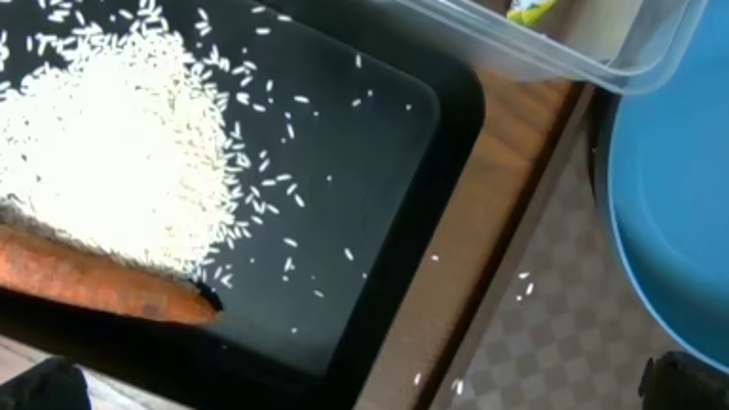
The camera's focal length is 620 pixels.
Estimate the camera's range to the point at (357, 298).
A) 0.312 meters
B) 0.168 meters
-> A
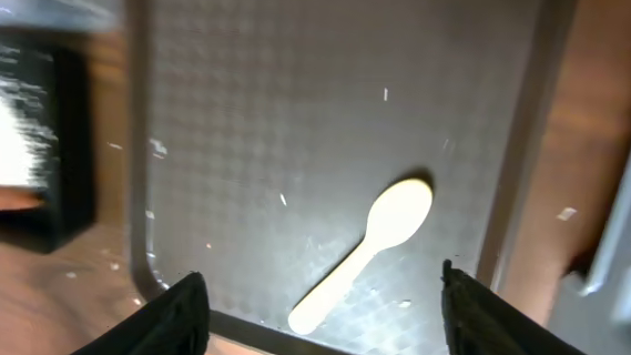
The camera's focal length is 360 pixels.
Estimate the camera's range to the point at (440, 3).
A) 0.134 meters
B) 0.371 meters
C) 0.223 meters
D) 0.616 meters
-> C
